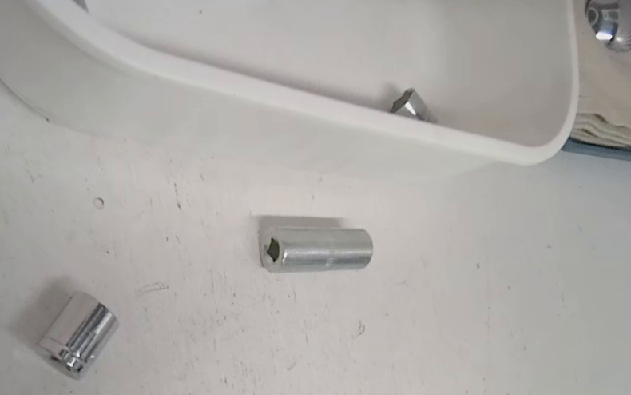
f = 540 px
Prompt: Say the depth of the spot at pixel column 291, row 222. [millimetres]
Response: 231 mm

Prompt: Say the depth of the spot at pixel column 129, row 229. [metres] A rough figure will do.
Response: 0.18 m

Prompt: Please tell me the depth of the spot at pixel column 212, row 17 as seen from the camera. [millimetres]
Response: 236 mm

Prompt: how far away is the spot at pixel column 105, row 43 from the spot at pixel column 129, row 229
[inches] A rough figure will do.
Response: 3 in

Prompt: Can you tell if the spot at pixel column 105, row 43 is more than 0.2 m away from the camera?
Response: Nope

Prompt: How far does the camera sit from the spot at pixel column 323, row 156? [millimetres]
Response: 215 mm

